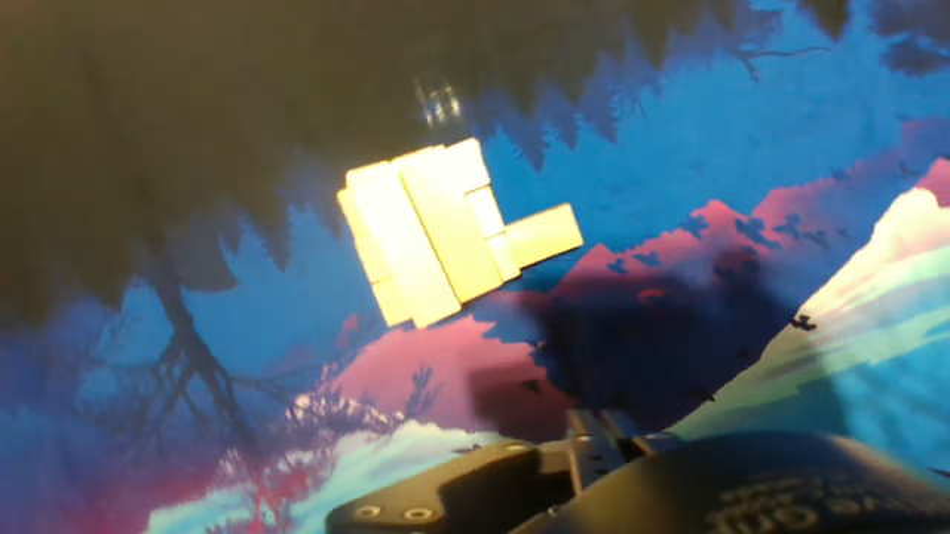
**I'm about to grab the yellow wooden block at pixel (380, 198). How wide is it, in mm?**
23

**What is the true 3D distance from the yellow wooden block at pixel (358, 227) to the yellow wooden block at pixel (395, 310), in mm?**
47

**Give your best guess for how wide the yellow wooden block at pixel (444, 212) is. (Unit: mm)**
25

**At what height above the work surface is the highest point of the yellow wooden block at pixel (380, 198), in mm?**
86

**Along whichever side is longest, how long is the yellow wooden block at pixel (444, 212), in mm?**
77

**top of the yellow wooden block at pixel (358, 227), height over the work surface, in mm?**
78

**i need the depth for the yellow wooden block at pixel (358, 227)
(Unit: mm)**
341

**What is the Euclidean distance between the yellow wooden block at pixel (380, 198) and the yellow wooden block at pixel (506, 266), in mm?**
74

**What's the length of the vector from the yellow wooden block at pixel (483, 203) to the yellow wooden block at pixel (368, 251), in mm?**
63

